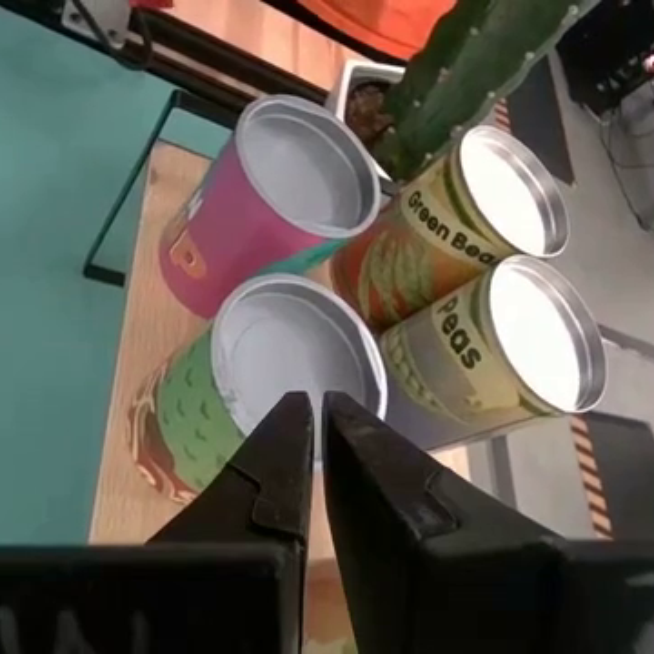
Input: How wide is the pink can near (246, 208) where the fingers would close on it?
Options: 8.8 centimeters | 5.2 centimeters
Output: 5.2 centimeters
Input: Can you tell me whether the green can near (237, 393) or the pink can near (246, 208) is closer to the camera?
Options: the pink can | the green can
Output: the green can
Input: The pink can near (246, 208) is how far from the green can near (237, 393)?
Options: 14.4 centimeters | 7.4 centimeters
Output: 7.4 centimeters
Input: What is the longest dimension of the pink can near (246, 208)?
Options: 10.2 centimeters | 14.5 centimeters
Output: 10.2 centimeters
